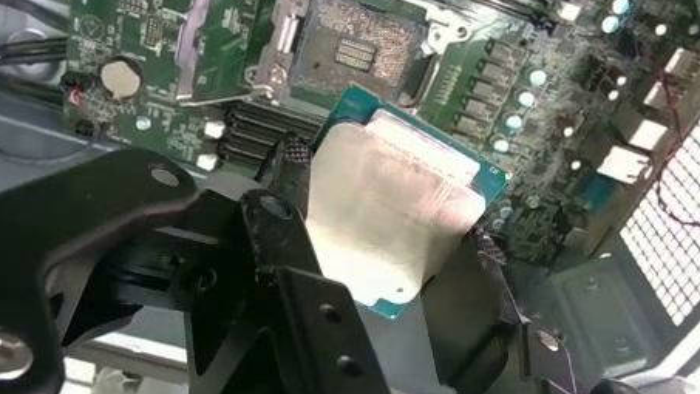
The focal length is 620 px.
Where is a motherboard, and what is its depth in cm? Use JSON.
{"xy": [507, 10], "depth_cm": 29.8}
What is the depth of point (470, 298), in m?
0.136
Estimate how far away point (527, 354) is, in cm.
11.1
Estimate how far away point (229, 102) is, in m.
0.331
